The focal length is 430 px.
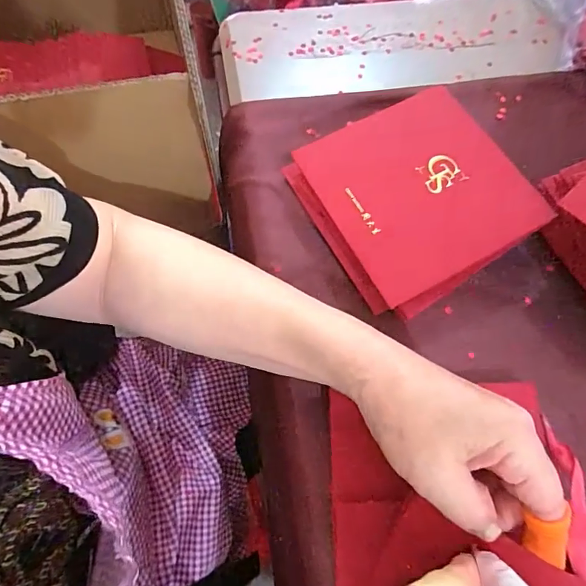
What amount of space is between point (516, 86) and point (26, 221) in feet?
1.35

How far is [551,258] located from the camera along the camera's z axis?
0.33 meters

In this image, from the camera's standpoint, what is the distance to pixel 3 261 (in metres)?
0.22

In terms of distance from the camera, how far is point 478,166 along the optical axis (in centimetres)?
32.0

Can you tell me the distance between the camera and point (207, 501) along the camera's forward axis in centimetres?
41.5

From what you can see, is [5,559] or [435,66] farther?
[435,66]

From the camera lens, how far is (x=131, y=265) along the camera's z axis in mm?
283

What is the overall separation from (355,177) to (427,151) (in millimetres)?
58

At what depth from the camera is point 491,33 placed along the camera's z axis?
427 mm

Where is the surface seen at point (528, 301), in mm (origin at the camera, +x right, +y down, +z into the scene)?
(177, 7, 322)

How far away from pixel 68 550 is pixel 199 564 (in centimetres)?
15.8

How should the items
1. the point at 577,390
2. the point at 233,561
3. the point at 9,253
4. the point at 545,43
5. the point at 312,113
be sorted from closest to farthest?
the point at 9,253 → the point at 577,390 → the point at 312,113 → the point at 545,43 → the point at 233,561

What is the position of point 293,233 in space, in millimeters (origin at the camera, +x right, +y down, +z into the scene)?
(0, -47, 339)

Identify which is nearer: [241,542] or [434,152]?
[434,152]

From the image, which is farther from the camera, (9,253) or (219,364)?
(219,364)

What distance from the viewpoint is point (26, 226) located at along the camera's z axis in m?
0.23

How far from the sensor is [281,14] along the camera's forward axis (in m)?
0.43

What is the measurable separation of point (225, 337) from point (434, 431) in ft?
0.44

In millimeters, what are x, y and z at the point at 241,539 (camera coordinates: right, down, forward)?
(-57, 275, 478)

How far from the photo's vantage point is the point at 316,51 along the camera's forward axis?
41.0cm

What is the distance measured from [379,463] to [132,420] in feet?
0.84

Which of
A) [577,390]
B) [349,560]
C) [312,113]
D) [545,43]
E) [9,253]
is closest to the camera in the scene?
[9,253]

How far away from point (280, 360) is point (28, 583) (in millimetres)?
195
